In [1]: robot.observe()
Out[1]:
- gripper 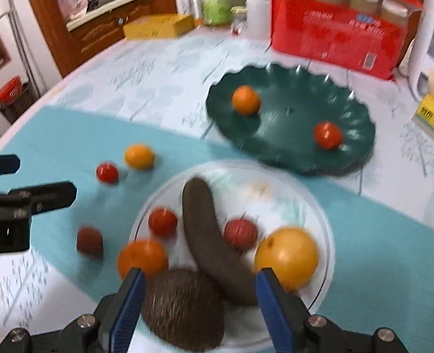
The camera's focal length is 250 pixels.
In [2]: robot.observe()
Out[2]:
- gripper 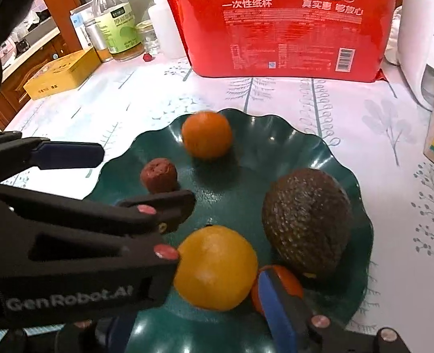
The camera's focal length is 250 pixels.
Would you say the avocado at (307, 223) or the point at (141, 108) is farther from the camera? The point at (141, 108), it's more distant.
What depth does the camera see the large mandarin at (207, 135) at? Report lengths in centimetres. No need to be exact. I'd say 21 centimetres.
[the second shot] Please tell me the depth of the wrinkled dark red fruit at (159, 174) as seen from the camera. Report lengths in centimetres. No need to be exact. 20 centimetres from the camera.
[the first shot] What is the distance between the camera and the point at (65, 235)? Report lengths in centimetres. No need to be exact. 24 centimetres or so.
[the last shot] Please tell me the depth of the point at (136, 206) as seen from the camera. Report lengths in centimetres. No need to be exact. Estimated at 9 centimetres.
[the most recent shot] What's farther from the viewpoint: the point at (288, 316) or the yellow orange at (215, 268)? I'd go with the yellow orange at (215, 268).
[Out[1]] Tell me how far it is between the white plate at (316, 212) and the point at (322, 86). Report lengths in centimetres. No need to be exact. My estimate is 24 centimetres.
